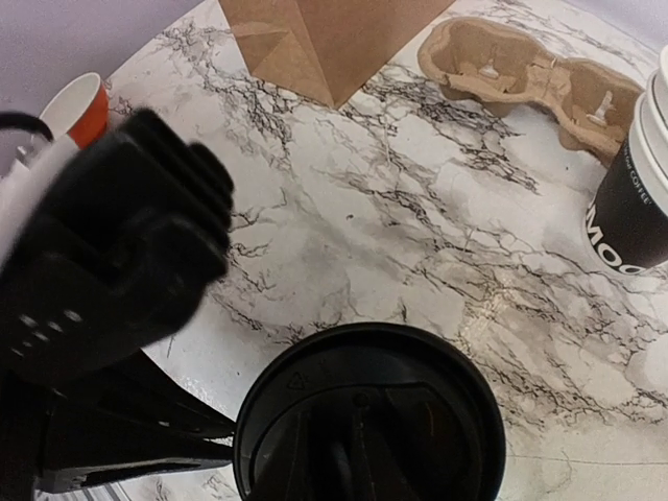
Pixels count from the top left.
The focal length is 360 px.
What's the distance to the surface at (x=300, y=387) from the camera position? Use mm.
Close to 100 mm.
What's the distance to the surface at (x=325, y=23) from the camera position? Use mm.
Close to 234 mm.
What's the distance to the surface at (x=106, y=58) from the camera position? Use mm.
Close to 450 mm.
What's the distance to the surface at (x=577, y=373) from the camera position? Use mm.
Close to 183 mm.
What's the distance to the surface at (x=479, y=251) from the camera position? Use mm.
Close to 229 mm.
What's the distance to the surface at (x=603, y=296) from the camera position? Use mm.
Close to 196 mm.
